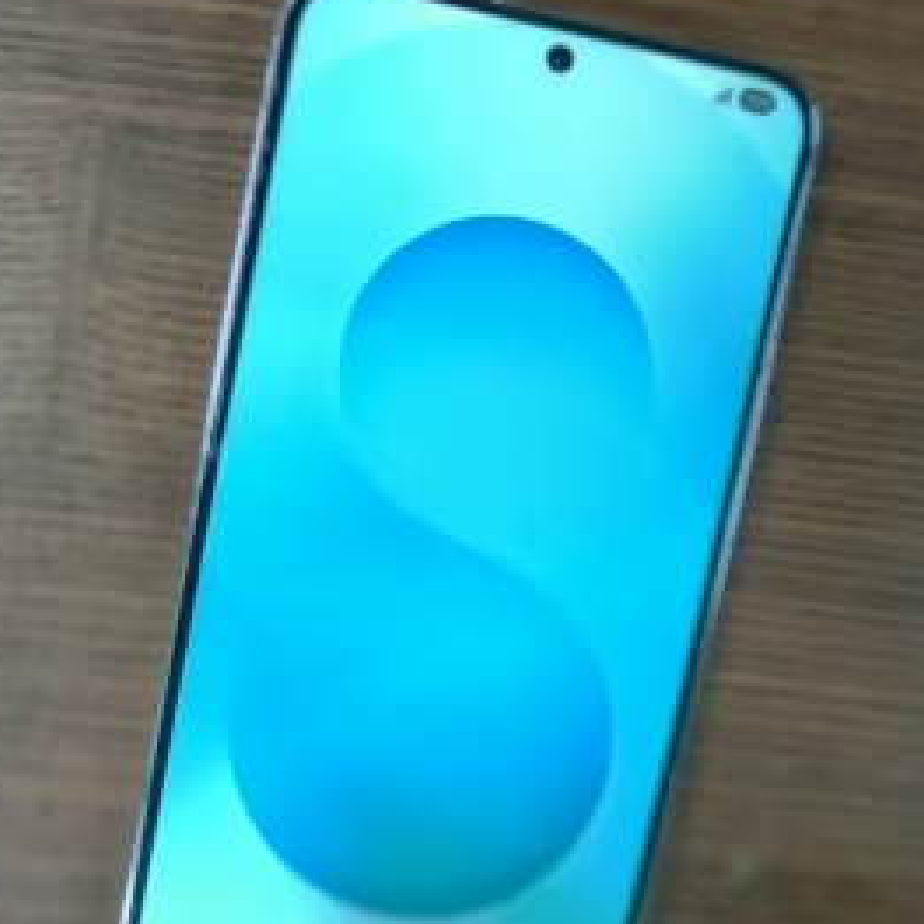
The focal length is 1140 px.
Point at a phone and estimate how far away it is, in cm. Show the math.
Pixel: (526, 197)
Endpoints: (196, 497), (714, 601)
Span in the image = √((714 − 196)² + (601 − 497)²) = 528 px
True span ≈ 7.1 cm
Distance from the camera = focal length × true span / span in the image = 1140 × 7.1 / 528 = 15.3 cm
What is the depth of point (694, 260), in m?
0.149
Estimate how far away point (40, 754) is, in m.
0.155
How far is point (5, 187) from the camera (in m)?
0.146
